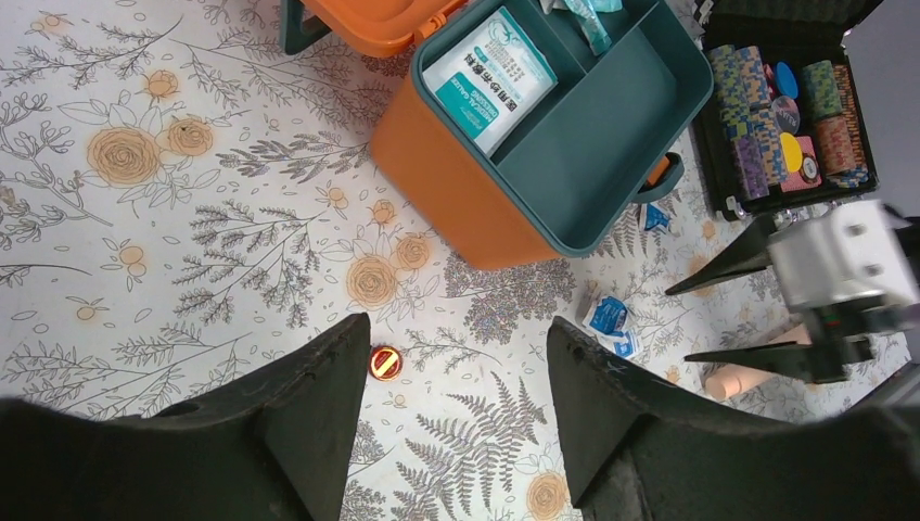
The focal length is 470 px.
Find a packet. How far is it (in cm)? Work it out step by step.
Pixel: (489, 78)
Edges: (460, 41), (523, 116)
Size in the image = sqrt((523 - 460)**2 + (116 - 41)**2) = 98 px
Physical size ~ 5.9 cm
Depth = focal length * physical size / size in the image = 470 * 5.9 / 98 = 28.3 cm
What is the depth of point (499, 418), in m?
0.391
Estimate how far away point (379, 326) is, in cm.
35.8
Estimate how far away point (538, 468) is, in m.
0.400
